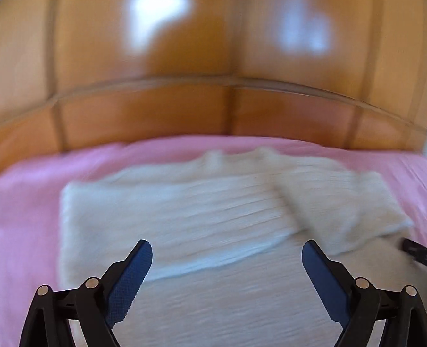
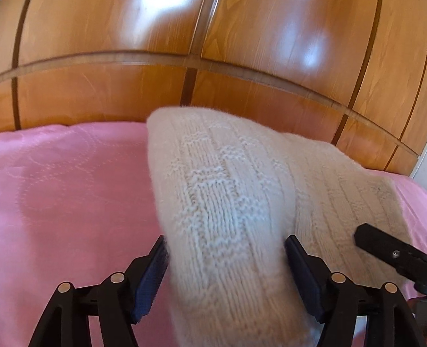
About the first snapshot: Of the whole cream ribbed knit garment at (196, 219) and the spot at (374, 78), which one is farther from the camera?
the spot at (374, 78)

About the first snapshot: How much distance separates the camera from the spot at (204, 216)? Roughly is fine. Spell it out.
twenty-one centimetres

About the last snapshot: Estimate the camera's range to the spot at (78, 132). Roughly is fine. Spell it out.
twenty-six centimetres

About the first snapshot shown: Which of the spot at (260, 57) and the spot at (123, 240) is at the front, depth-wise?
the spot at (123, 240)

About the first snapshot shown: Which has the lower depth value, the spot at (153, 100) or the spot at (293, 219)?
the spot at (293, 219)

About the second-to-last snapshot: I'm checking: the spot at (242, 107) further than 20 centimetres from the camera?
yep

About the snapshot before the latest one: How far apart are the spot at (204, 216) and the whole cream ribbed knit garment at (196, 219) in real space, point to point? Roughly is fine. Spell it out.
one centimetre

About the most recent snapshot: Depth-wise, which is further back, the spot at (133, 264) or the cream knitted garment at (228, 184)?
the cream knitted garment at (228, 184)

